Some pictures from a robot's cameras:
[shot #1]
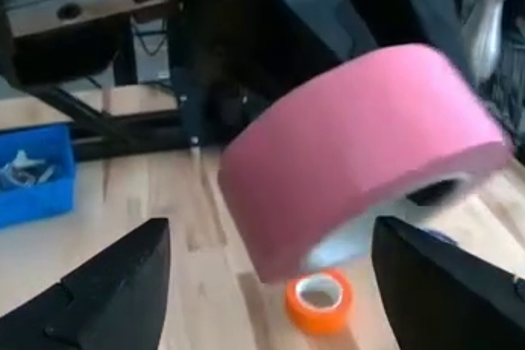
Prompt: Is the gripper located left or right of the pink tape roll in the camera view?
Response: Left.

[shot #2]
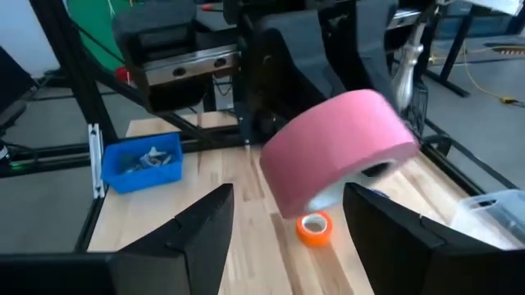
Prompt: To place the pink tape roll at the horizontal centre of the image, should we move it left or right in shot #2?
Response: Left.

